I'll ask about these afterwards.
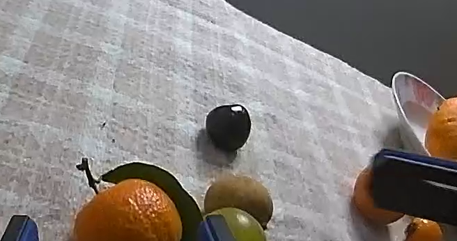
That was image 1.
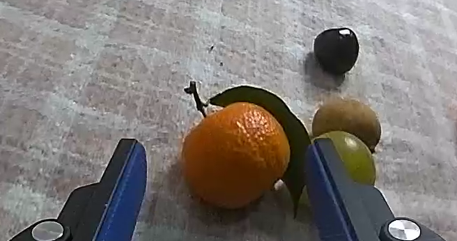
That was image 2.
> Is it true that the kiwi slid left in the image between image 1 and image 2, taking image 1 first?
No.
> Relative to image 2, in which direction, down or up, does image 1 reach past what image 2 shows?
Up.
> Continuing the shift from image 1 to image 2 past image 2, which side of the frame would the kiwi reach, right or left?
Right.
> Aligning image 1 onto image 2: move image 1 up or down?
Up.
